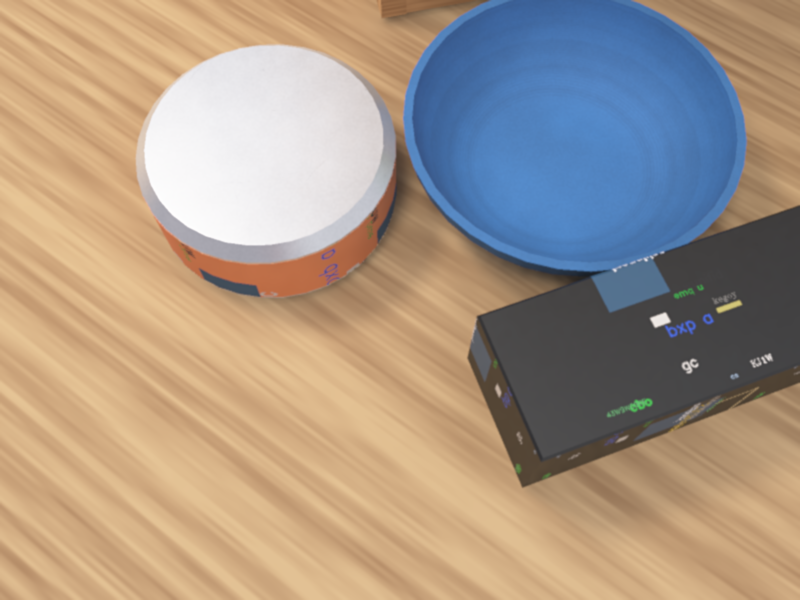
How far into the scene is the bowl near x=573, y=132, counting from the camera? The depth is 11.8 inches.
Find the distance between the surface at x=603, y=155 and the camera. The depth is 11.7 inches.
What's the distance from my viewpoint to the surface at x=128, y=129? Close to 12.0 inches.
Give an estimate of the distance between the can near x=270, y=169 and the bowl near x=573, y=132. My estimate is 4.6 inches.
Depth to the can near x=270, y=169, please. Around 10.1 inches.
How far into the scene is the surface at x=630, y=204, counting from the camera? Close to 11.4 inches.
